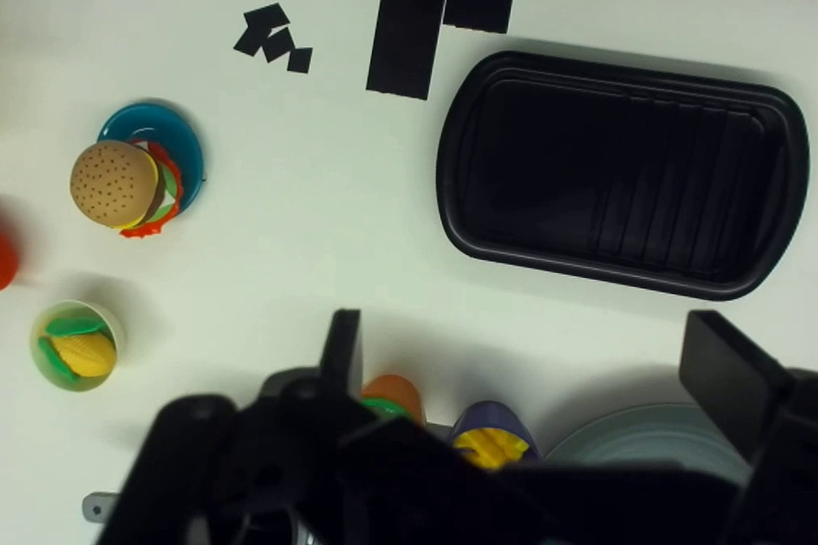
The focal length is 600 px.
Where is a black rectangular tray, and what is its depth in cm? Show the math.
Pixel: (623, 172)
Edges: (439, 152), (804, 202)
Span in pixels = √((804 - 439)² + (202 - 152)²) = 368 px
Physical span ≈ 25.0 cm
Distance from the camera = focal length · physical span / span in pixels = 600 · 25.0 / 368 = 40.8 cm
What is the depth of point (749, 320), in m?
0.45
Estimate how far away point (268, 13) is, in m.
0.47
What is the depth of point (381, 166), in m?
0.47
